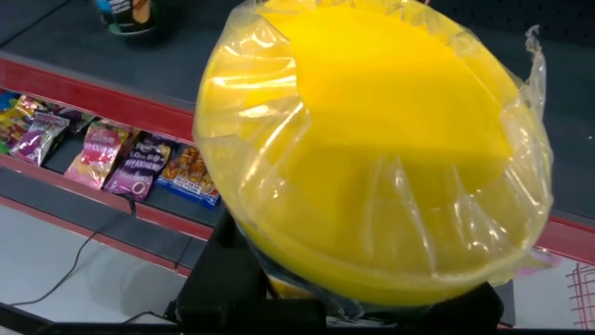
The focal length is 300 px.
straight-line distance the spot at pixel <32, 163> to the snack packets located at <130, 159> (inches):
10
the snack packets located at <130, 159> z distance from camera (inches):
31
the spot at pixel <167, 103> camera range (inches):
13
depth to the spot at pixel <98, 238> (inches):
44
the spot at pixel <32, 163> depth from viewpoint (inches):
31
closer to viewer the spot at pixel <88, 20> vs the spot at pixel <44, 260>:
spot at pixel <88, 20>
